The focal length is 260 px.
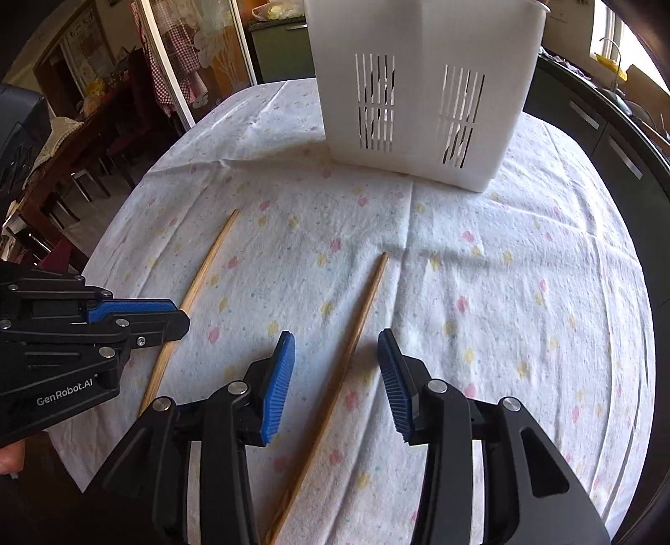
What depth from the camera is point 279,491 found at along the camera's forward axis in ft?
0.31

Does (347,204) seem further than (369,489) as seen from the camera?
Yes

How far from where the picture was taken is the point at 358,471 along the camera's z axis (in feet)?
0.32

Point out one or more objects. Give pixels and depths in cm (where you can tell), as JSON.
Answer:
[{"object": "dark counter", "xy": [608, 126]}, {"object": "white slotted utensil holder", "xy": [423, 84], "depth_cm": 11.5}]

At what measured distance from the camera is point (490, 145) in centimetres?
13.2

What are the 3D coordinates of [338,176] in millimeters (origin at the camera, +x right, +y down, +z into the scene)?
(4, -77, 189)

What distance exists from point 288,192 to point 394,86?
109mm

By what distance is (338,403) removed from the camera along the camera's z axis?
0.375ft

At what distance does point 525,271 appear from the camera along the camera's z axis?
13.7 centimetres

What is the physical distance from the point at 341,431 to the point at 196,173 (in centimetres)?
25.4

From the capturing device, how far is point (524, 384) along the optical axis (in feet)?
0.34

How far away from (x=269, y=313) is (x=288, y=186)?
103mm

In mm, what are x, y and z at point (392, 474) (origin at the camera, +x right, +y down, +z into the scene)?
(28, 94, 94)

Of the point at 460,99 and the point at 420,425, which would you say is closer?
the point at 420,425

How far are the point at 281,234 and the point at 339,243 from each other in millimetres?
40

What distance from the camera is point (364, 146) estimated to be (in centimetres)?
17.6

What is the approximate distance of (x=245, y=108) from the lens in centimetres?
29.2

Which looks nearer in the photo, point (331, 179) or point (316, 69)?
point (316, 69)
